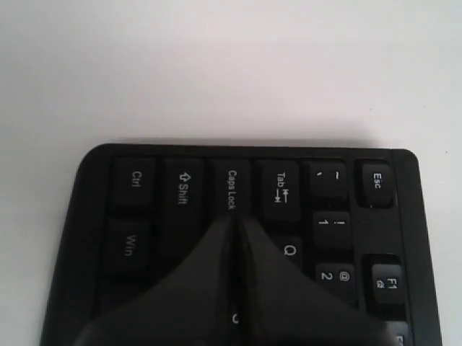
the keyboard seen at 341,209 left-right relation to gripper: right
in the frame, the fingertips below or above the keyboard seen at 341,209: below
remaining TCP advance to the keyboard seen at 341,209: 2.2 cm
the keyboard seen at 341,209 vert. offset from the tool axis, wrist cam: 0.6 cm up
